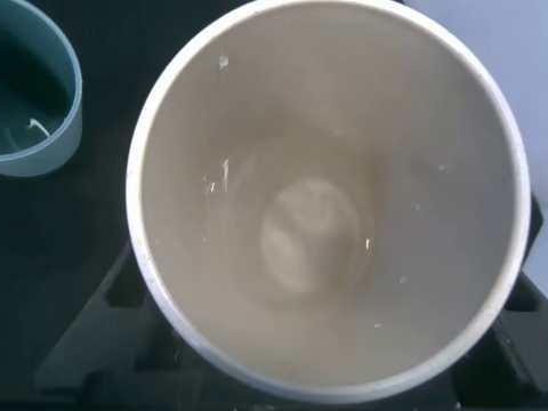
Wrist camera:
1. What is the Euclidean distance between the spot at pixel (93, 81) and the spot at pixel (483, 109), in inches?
Looks like 10.3 inches.
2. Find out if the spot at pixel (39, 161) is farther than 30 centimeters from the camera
No
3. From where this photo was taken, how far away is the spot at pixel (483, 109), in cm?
7.5 centimeters from the camera.
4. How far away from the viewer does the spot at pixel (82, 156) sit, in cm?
About 25.8 centimeters.
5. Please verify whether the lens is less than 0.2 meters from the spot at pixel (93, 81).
No
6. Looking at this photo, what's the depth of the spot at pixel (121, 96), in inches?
The spot at pixel (121, 96) sits about 10.7 inches away.
